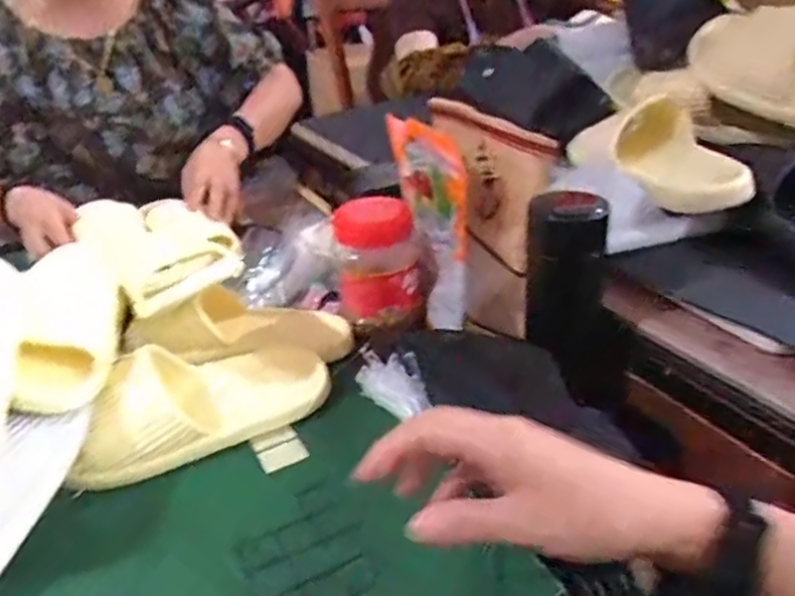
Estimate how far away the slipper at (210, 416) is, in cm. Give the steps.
Edge pixels: (64, 482), (330, 379)
Physical size across the line of sight ≈ 25.7 cm
Apparent size = √((330 - 64)² + (482 - 379)²) = 285 px
Focal length ≈ 660 px
Depth = focal length · physical size / apparent size = 660 · 25.7 / 285 = 59.5 cm
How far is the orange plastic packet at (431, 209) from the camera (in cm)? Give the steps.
Edge pixels: (415, 119), (460, 330)
Physical size across the line of sight ≈ 21.9 cm
Apparent size = √((460 - 415)² + (330 - 119)²) = 216 px
Depth = focal length · physical size / apparent size = 660 · 21.9 / 216 = 66.9 cm
